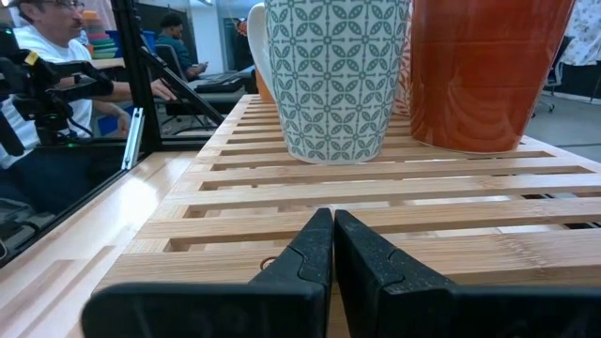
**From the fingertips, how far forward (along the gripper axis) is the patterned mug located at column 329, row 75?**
about 2.8 in

